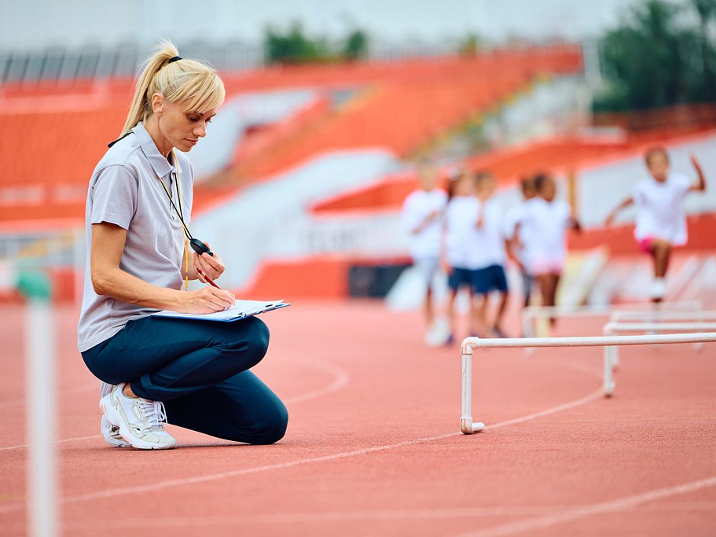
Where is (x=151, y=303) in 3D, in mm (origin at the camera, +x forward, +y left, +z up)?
(4869, 915, -153)

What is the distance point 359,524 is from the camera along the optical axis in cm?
357

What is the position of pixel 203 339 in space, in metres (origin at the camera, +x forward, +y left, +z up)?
(4.96, 0.70, -0.32)

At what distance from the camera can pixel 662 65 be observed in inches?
1596

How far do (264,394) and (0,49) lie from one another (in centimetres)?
5273

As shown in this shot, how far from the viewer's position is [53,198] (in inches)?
1504

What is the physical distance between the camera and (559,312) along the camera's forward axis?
36.8 feet

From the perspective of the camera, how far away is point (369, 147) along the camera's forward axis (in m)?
39.5

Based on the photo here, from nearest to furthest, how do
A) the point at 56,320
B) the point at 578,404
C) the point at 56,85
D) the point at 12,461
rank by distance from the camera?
the point at 12,461 → the point at 578,404 → the point at 56,320 → the point at 56,85

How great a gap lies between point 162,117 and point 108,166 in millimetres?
351

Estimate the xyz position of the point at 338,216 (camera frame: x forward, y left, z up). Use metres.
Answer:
(29.28, 0.52, 1.38)

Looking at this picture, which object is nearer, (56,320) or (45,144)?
(56,320)

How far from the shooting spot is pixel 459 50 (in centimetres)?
5484

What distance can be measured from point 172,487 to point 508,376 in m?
5.56

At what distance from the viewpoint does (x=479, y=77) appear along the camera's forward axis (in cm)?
4455

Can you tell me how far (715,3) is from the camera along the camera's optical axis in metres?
37.0

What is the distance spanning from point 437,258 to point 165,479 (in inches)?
381

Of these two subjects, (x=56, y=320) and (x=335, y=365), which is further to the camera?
(x=56, y=320)

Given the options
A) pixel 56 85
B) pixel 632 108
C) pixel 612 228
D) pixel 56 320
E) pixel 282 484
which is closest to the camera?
pixel 282 484

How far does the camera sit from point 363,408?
7283 millimetres

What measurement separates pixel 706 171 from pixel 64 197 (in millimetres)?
25726

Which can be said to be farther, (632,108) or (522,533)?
(632,108)

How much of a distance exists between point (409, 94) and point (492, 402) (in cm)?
3561
